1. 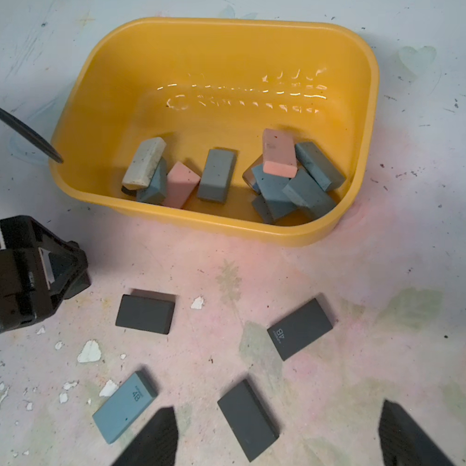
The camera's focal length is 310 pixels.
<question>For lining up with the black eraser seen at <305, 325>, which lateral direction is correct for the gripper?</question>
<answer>right</answer>
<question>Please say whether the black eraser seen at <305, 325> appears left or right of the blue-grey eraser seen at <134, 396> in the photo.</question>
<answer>right</answer>
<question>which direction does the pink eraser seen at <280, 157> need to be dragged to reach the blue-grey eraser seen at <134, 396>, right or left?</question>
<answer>left</answer>
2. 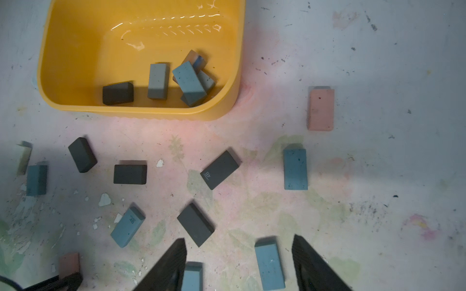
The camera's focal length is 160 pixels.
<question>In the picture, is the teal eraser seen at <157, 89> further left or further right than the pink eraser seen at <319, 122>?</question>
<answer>left</answer>
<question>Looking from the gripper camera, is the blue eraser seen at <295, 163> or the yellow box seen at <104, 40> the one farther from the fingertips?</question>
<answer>the yellow box</answer>
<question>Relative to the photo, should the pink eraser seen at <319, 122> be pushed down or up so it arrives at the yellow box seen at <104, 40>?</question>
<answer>up</answer>
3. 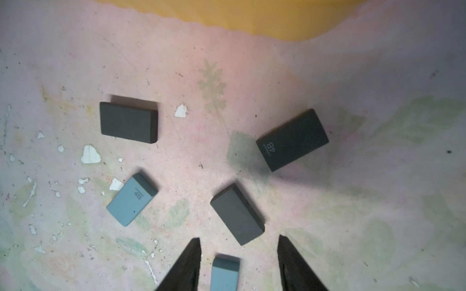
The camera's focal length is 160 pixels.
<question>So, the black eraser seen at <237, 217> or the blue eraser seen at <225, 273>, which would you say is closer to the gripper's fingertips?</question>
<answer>the black eraser</answer>
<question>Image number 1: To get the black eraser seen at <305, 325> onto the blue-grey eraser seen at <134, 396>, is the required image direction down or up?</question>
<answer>down</answer>
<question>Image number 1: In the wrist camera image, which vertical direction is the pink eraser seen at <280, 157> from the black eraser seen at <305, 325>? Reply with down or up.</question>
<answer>up</answer>
